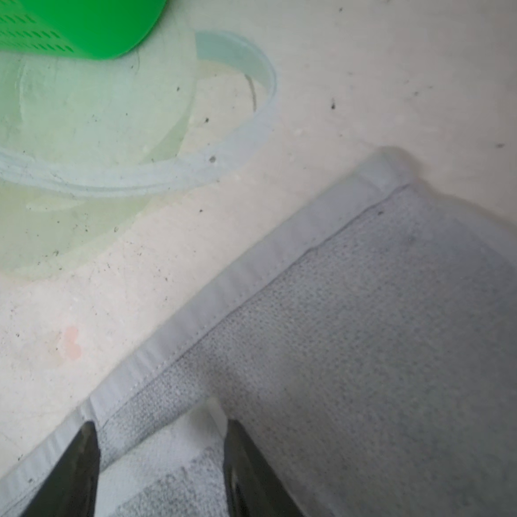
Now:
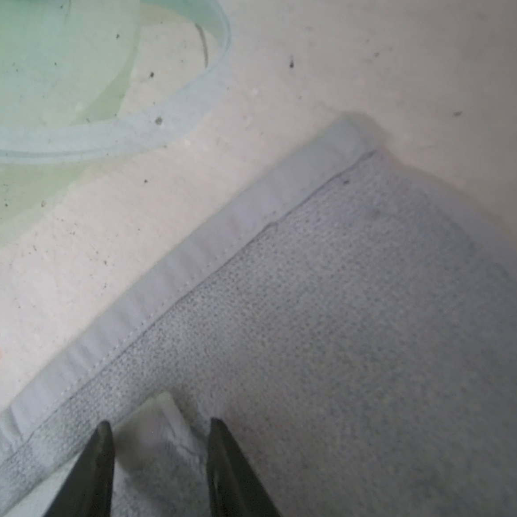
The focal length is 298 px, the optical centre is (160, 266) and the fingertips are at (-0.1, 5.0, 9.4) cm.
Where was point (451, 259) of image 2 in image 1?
[489, 282]
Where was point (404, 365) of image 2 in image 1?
[438, 379]
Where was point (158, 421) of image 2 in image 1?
[206, 419]
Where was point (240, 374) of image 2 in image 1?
[283, 379]
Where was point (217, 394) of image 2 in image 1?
[264, 396]
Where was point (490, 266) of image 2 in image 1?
out of view
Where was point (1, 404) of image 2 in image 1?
[81, 393]
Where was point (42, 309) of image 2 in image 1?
[114, 316]
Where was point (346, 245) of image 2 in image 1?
[382, 268]
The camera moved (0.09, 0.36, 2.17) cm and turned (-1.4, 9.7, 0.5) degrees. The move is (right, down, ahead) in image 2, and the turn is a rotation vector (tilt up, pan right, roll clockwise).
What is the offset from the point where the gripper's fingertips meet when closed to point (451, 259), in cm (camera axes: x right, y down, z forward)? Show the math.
Same point in image 1: (489, 282)
Lens distortion: small
With the camera's turn undone = (489, 282) rotated by (1.4, -9.7, -0.5) degrees = (394, 271)
Disparity in x = 394 - 451 = -57 px
Pixels from centre = 394 - 160 = 234 px
Depth = (focal length × move right - pixels from centre × move ahead) / disparity = (298 × 0.09 - 234 × 2.17) / (-57) = (26.82 - 507.78) / (-57) = -480.96 / (-57) = 8.4 cm
Right of the camera = (x - centre x) × depth / focal length = (451 - 160) × 8.4 / 298 = 8.2 cm
Down from the camera = (y - centre y) × depth / focal length = (259 - 266) × 8.4 / 298 = -0.2 cm
From the fingertips = (right, down, depth) - fingertips = (8.2, -0.2, 8.4) - (-0.1, 5.0, 9.4) = (8.3, -5.2, -1.0) cm
Between the fingers? no
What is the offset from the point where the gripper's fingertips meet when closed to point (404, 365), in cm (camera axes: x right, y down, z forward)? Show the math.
Same point in image 1: (438, 379)
Lens distortion: small
With the camera's turn undone = (438, 379) rotated by (1.4, -9.7, -0.5) degrees = (355, 355)
Disparity in x = 355 - 404 = -49 px
Pixels from centre = 355 - 160 = 195 px
Depth = (focal length × move right - pixels from centre × move ahead) / disparity = (298 × 0.09 - 195 × 2.17) / (-49) = (26.82 - 423.15) / (-49) = -396.33 / (-49) = 8.1 cm
Right of the camera ≈ 6.6 cm
Down from the camera ≈ 2.5 cm
From the fingertips = (right, down, depth) - fingertips = (6.6, 2.5, 8.1) - (-0.1, 5.0, 9.4) = (6.7, -2.5, -1.3) cm
Between the fingers? no
